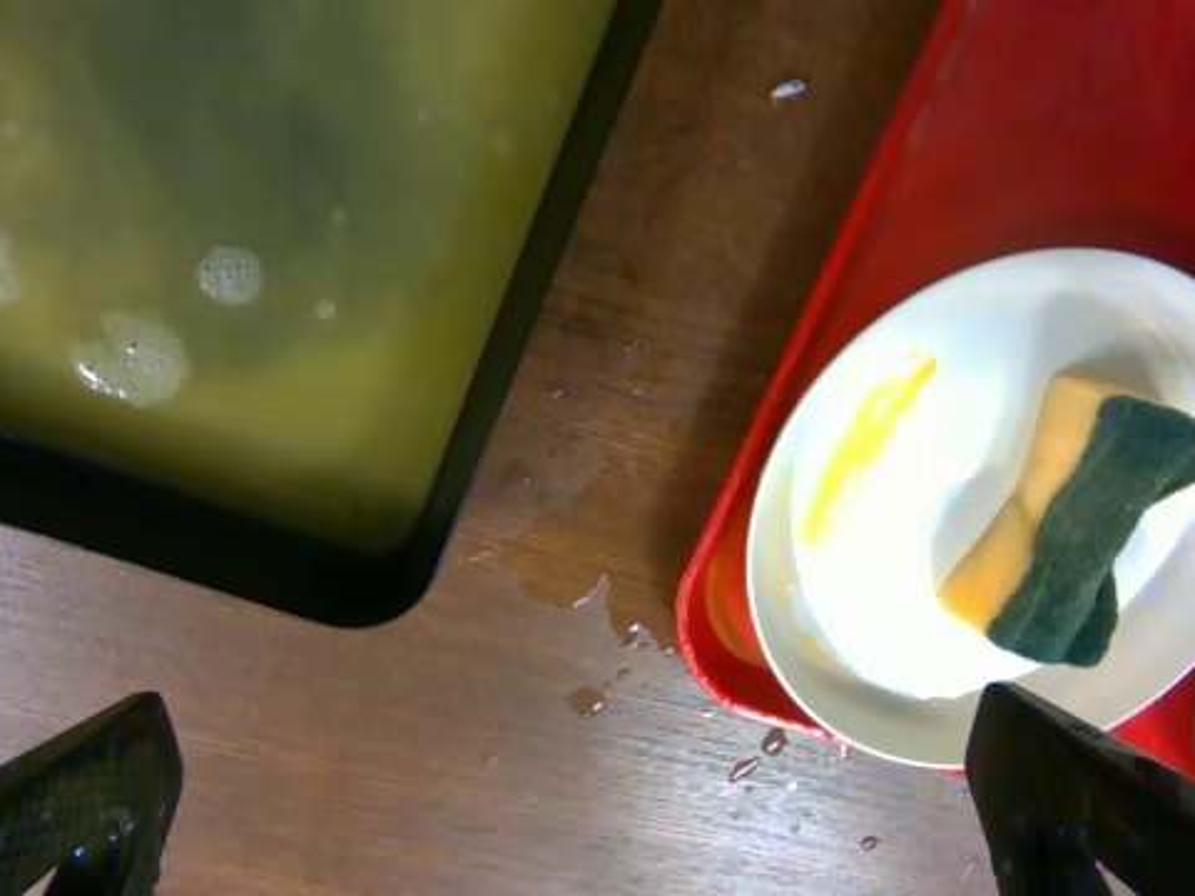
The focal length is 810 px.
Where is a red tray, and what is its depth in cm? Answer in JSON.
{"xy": [1094, 113], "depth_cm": 24.8}
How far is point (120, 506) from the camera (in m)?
0.24
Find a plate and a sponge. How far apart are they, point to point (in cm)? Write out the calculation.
Plate: pixel (1094, 312), depth ≈ 26.5 cm
Sponge: pixel (1121, 449), depth ≈ 25.0 cm
Offset in the image plane ≈ 4.5 cm
Depth offset = 26.5 − 25.0 = 1.5 cm
Straight-line distance = √(offset in the image plane² + depth offset²) = √(4.5² + 1.5²) = 4.7 cm
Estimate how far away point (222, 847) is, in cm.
30.4
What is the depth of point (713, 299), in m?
0.26
